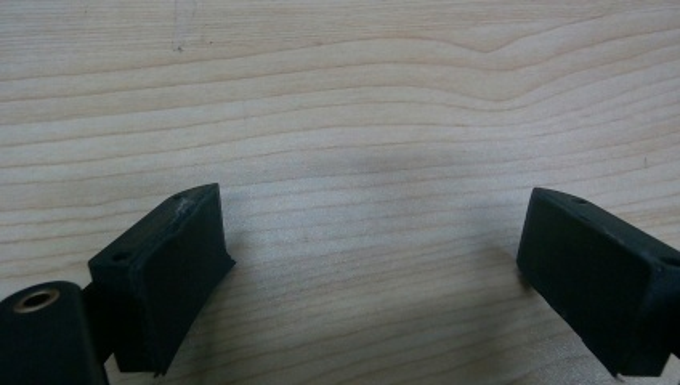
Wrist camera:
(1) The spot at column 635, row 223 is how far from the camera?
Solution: approximately 0.105 m
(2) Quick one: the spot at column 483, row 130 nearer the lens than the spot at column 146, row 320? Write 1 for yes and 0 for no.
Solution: 0
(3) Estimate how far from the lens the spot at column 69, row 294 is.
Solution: approximately 0.056 m
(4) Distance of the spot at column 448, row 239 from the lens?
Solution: approximately 0.103 m
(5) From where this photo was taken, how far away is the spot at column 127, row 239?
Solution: approximately 0.064 m
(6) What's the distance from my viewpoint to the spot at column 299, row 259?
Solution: approximately 0.101 m
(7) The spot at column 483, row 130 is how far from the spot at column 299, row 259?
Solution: approximately 0.077 m
